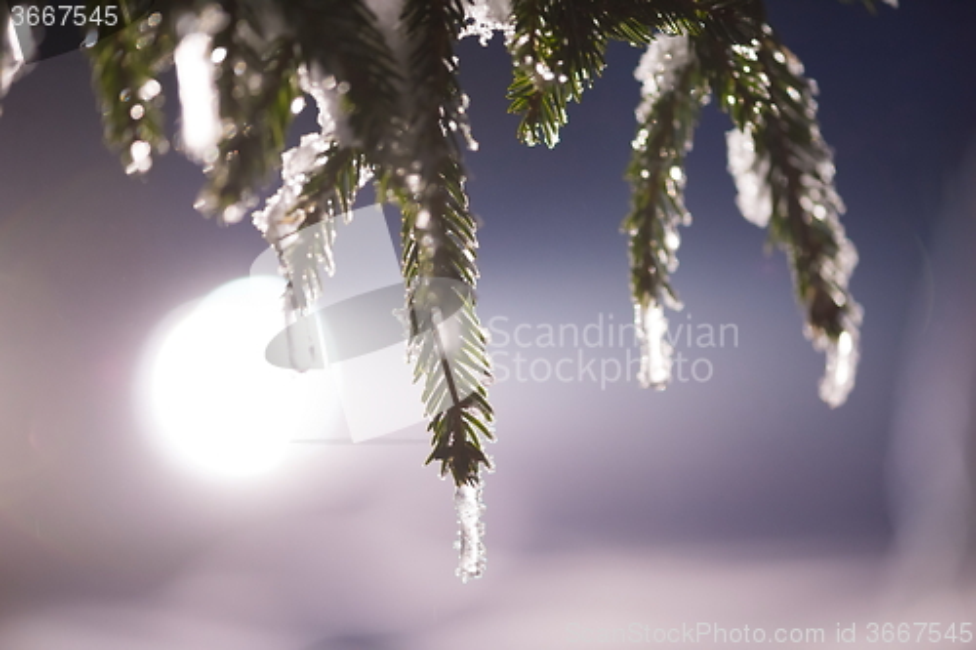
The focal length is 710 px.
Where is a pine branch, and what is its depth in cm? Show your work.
Location: (791, 190)
Edges: (756, 14), (846, 397)
Apparent size = √((846 − 756)² + (397 − 14)²) = 393 px
Physical size ≈ 12.5 cm
Depth = focal length × physical size / apparent size = 710 × 12.5 / 393 = 22.6 cm
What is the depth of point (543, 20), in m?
0.303
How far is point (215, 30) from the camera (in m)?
0.201
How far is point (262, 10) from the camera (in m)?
0.205
